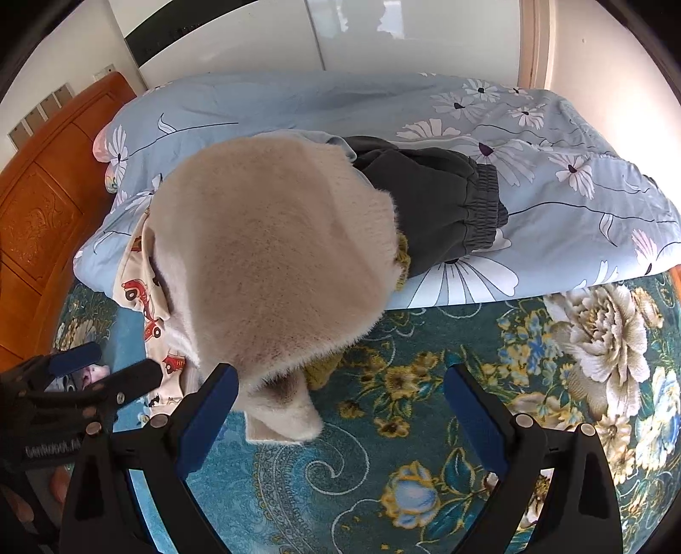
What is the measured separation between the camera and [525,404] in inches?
8.49

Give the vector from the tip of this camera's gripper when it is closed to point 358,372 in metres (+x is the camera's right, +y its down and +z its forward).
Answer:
(0.021, 0.055, 0.151)

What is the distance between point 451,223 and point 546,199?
187mm

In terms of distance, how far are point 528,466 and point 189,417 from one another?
4.19 inches

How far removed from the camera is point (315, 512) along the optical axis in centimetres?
21.4

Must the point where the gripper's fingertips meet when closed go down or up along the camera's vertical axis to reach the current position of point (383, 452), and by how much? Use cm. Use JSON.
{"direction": "down", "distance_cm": 13.4}

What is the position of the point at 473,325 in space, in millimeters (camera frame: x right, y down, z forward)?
(153, 41, 269)

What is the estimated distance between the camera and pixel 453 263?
0.852ft

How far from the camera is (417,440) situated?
0.760 feet

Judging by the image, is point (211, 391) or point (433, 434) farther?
point (433, 434)

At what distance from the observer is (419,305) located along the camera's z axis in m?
0.28

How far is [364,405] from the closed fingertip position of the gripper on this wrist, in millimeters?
161

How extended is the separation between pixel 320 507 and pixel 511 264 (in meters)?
0.35

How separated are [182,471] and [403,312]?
27.2 cm

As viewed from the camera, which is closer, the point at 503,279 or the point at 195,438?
the point at 195,438

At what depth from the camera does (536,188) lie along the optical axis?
0.27m

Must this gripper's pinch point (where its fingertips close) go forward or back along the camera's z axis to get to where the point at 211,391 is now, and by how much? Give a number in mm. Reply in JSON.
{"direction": "back", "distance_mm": 43}

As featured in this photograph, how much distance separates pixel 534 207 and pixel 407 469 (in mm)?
351

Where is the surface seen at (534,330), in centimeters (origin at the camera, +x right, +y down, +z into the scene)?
(23.6, 4.9, 24.7)

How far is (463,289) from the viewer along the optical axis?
26.0 cm

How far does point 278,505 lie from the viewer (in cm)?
22.4

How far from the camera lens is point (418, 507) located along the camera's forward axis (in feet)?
0.64

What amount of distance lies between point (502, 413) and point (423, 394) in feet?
0.65

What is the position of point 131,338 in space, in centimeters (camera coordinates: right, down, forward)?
(-39.0, 9.0, 37.2)

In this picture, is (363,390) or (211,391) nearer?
(211,391)
